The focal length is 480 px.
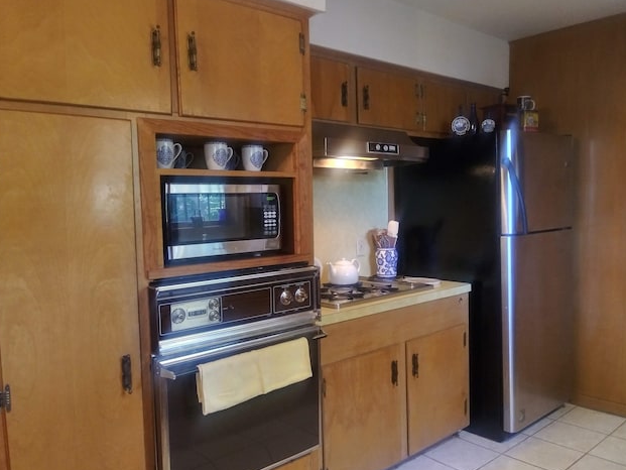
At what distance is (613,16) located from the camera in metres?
2.92

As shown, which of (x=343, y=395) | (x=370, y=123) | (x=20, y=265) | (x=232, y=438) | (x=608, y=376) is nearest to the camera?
(x=20, y=265)

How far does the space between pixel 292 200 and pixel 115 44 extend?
2.66 feet

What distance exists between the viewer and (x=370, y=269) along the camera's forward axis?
117 inches

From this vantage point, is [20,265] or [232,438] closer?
[20,265]

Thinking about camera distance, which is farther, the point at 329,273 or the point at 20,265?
the point at 329,273

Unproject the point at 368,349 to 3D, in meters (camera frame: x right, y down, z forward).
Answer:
(0.25, 0.52, 2.21)

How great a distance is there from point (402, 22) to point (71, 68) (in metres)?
1.95

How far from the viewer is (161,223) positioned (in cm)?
154

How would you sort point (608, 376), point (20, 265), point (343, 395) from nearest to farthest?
point (20, 265), point (343, 395), point (608, 376)

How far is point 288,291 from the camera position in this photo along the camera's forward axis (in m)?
1.80

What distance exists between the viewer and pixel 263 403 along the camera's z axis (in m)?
1.73

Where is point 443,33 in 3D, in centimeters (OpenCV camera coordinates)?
(79, -122, 292)

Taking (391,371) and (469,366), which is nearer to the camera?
(391,371)

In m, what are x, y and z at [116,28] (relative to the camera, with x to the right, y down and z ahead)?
(-0.57, -0.60, 1.41)

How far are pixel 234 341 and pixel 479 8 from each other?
235 cm

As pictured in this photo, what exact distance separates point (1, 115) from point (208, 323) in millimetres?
824

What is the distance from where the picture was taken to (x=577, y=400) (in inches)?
126

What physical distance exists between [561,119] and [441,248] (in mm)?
1259

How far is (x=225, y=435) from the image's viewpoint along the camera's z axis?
162cm

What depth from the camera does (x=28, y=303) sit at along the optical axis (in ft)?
4.26

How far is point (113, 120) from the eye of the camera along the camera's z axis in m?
1.43

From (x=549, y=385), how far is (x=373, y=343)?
141 centimetres
